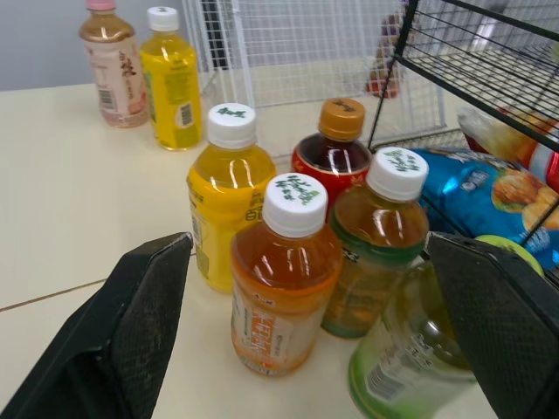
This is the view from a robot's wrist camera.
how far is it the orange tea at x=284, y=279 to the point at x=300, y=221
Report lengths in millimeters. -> Estimated: 33 millimeters.
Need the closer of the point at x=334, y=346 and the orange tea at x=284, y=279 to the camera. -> Looks like the orange tea at x=284, y=279.
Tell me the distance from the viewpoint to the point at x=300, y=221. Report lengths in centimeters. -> Estimated at 16.0 centimeters.
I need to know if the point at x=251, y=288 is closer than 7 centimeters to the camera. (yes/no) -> No
